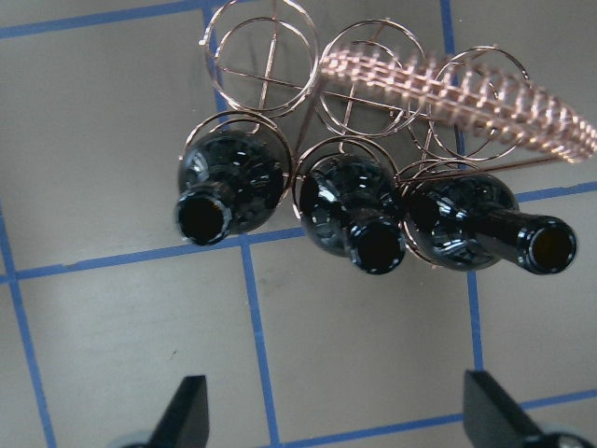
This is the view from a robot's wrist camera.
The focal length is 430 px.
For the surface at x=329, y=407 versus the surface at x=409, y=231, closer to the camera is the surface at x=409, y=231.
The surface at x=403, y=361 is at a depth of 47.8 centimeters.
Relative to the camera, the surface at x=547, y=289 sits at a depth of 47.4 centimeters.
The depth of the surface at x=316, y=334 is 47.0 centimeters.
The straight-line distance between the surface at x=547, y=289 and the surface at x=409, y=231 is 24.1 centimeters.
